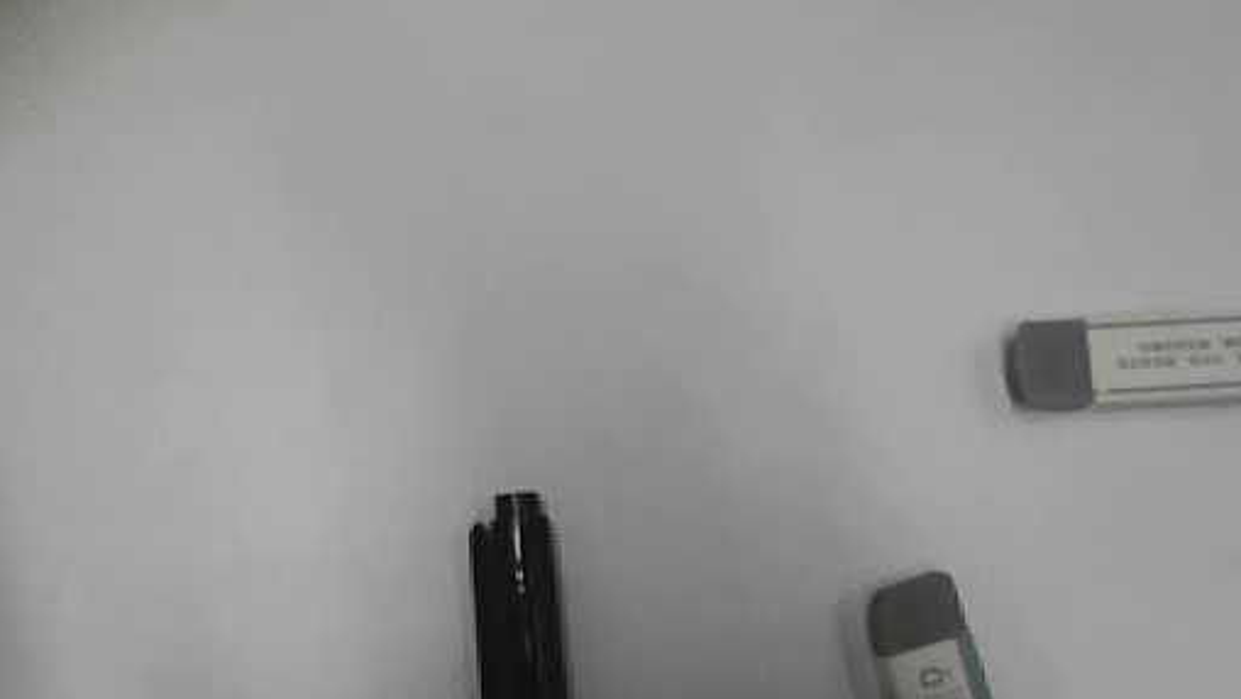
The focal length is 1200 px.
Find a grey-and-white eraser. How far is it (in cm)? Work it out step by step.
Position in the image: (1178, 358)
Edges: (1167, 313), (1171, 404)
Apparent span = √((1171 − 1167)² + (404 − 313)²) = 91 px
Real span ≈ 1.6 cm
Distance from the camera = focal length × real span ÷ apparent span = 1200 × 1.6 ÷ 91 = 21.1 cm
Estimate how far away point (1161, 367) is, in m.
0.211
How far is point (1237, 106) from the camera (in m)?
0.228
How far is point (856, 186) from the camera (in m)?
0.216
